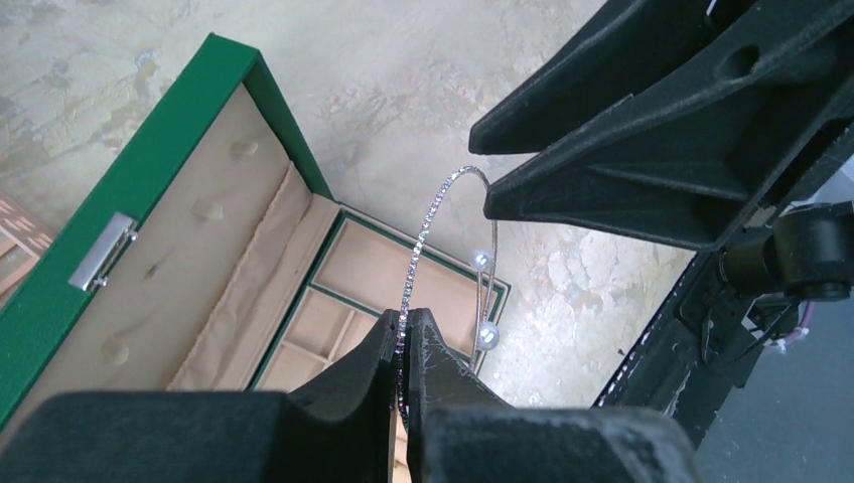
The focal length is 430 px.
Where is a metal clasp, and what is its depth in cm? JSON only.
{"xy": [120, 233], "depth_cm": 17.1}
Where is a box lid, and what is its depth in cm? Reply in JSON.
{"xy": [42, 311], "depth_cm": 16.2}
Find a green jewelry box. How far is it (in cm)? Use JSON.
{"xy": [215, 281], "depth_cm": 27.4}
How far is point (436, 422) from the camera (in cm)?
3.3
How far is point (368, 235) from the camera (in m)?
0.375
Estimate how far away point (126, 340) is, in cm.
22.0
